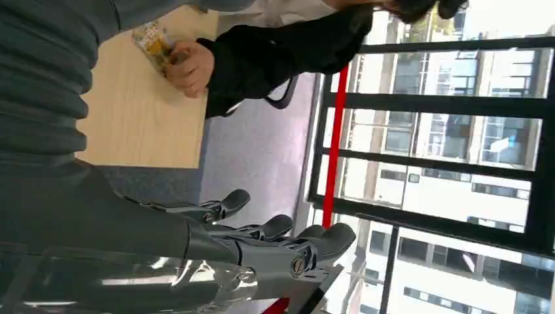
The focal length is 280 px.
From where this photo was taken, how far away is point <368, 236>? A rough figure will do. Around 3.5 metres
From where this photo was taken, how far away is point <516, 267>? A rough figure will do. Around 2.8 metres
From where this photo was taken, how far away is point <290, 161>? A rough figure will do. Around 3.1 metres
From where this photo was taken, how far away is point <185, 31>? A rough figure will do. Around 0.6 metres
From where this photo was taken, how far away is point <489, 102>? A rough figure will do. Around 2.9 metres
